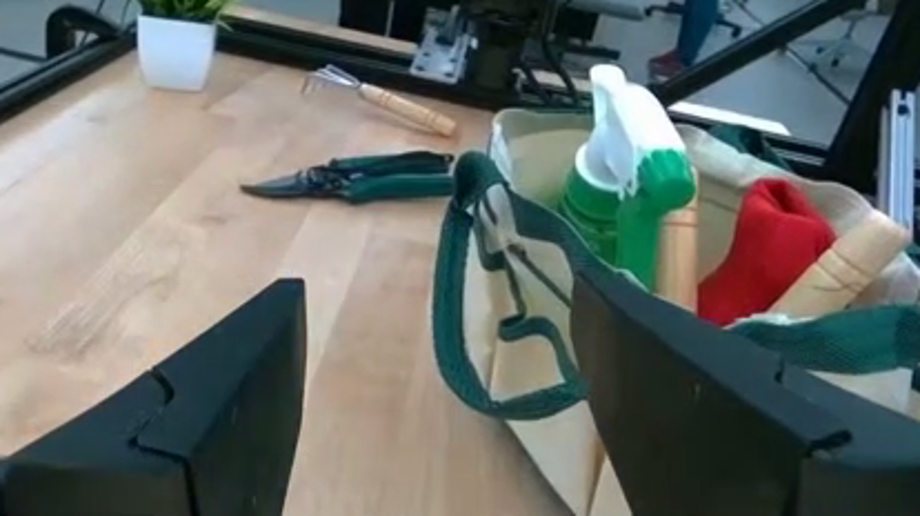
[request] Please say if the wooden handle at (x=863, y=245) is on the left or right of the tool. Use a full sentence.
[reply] Relative to my fingers, the wooden handle at (x=863, y=245) is on my right.
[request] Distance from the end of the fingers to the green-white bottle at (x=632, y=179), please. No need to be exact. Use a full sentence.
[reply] The green-white bottle at (x=632, y=179) lies roughly 15 centimeters from the fingertips.
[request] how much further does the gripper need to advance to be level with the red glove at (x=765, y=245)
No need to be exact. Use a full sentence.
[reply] The gripper's remaining advance to be level with the red glove at (x=765, y=245) is 17 centimeters.
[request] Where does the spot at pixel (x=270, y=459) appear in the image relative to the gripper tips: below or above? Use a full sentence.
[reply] The spot at pixel (x=270, y=459) appears below the gripper tips in the image.
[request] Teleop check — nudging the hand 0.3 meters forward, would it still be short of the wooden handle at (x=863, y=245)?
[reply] Nope
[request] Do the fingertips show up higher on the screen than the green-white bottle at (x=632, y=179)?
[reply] Nope.
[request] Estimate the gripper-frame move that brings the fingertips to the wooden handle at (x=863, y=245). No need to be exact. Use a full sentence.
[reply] The TCP reaches the wooden handle at (x=863, y=245) after a tool-frame translation of 16 centimeters right, 5 centimeters down and 12 centimeters forward.
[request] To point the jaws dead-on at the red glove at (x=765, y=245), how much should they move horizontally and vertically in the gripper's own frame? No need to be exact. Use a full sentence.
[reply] The alignment correction needed for the red glove at (x=765, y=245) in the gripper's frame is 15 centimeters right and 7 centimeters down.
